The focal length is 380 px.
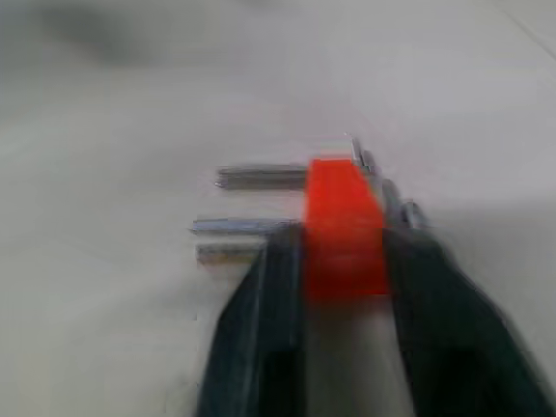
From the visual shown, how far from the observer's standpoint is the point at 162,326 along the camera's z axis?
91 millimetres

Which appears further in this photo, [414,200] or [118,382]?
[414,200]

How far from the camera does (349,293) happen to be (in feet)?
0.30

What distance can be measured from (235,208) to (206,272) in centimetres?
2.2

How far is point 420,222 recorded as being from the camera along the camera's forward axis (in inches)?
4.33

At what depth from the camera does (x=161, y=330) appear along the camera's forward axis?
9.1cm

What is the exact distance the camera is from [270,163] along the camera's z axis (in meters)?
0.12

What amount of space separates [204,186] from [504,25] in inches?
6.96

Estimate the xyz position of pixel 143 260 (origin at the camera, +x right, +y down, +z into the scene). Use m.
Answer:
(-0.036, 0.014, 0.102)

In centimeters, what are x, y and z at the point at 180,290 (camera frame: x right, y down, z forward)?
(-2.4, 2.1, 9.7)

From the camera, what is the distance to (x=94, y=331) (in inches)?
3.54

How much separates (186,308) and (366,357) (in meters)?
0.04

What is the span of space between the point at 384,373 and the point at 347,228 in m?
0.03

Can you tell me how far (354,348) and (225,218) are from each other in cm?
5.0

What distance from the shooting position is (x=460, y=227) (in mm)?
110

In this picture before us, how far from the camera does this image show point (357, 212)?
0.318 ft

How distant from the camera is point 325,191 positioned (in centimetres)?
10.7

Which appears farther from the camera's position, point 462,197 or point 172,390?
point 462,197

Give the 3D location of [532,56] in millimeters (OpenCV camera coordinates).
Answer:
(118, -71, 174)
